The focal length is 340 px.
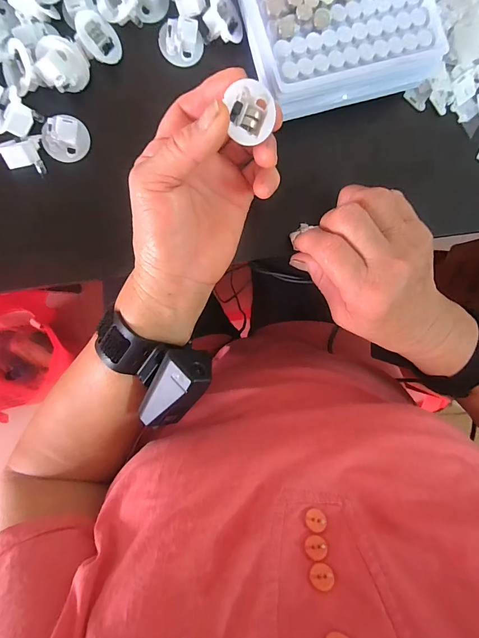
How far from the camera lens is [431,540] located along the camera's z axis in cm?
18.5

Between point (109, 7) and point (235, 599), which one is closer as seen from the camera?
point (235, 599)

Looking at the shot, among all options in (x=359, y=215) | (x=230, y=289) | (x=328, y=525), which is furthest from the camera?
(x=230, y=289)

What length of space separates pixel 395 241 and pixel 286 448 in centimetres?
15.7

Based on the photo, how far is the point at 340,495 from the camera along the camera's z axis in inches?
8.22

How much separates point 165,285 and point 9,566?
0.656ft

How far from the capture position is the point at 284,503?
206 mm

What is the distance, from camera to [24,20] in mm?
236

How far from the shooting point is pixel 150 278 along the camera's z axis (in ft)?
0.753

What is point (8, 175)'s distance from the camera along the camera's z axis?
0.265 metres

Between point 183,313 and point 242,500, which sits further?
point 183,313

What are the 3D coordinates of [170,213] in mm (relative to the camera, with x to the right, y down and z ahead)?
(-42, -65, 208)

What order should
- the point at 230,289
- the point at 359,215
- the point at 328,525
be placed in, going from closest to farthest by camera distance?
the point at 328,525 → the point at 359,215 → the point at 230,289

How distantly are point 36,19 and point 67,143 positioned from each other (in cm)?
8.7

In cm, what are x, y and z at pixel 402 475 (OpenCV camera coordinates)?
(10.1, 9.7, 21.1)

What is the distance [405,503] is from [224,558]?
0.109m

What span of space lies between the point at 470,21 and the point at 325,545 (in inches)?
15.48

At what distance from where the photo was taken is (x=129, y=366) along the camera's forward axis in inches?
9.85

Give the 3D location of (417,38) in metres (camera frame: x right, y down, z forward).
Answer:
(0.128, -0.202, 0.245)

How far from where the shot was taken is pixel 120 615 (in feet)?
0.551

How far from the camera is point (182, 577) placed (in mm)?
176

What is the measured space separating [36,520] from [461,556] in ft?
0.871

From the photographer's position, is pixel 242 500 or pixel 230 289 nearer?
pixel 242 500
